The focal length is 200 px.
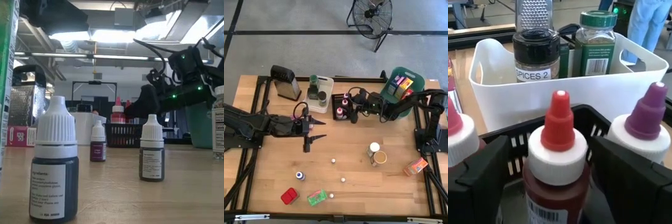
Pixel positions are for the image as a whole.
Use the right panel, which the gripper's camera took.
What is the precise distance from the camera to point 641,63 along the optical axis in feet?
0.89

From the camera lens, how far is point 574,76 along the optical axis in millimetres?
296

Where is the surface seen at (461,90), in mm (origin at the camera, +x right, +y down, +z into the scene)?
(-158, -35, 309)

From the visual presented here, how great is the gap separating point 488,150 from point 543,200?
0.03 metres

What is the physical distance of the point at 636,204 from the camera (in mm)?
74

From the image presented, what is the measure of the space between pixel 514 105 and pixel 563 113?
119 millimetres

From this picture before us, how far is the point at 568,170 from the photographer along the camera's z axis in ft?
0.28

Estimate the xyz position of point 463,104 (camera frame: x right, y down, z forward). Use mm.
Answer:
(-139, -10, 277)

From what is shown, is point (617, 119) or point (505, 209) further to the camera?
point (505, 209)

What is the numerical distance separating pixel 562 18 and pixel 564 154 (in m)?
4.49

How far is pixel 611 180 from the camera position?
9.0cm

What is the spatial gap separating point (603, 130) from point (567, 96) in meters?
0.11

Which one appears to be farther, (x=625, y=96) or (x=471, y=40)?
(x=471, y=40)

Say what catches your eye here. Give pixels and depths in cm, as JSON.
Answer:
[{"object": "green-lidded jar", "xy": [597, 37], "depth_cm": 26.0}, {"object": "black-lidded jar", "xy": [536, 53], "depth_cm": 17.6}, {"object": "red-capped bottle", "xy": [557, 134], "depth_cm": 8.3}, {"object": "white bin", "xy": [634, 74], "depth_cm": 19.4}]

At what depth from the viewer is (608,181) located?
0.300 ft

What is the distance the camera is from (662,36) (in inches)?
135.34

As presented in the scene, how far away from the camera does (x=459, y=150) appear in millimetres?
90

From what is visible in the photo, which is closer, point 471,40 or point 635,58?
point 635,58
